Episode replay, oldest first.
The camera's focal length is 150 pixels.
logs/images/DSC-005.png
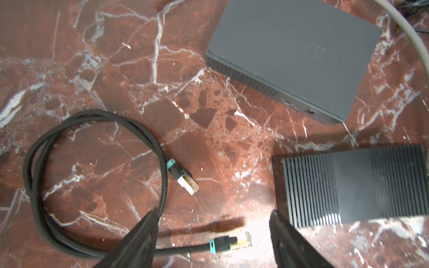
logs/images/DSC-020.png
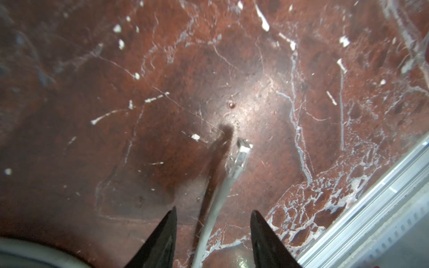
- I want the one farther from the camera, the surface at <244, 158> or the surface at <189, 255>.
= surface at <189, 255>
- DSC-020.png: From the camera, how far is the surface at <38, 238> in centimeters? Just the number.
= 9.1
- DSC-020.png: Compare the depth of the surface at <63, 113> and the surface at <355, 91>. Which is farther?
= surface at <355, 91>
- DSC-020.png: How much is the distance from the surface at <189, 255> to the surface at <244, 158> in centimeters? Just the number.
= 10.0
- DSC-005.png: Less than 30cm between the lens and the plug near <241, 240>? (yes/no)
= Yes.
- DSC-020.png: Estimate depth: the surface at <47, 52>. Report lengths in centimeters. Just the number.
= 6.7
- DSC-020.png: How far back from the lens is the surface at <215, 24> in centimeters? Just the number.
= 8.0
